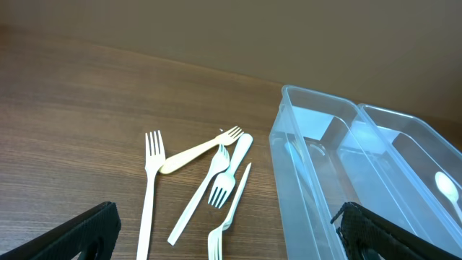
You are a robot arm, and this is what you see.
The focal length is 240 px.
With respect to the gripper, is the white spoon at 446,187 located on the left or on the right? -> right
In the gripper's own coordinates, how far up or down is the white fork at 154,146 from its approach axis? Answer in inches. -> down by 3.5 inches
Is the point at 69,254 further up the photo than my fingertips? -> no
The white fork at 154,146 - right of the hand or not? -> no
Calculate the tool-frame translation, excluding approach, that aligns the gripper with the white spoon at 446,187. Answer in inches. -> right by 13.4 inches, down by 6.7 inches
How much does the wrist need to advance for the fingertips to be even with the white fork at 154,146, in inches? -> 8.2 inches
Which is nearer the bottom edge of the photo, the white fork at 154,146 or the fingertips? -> the fingertips
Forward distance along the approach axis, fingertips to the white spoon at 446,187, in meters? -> 0.221 meters
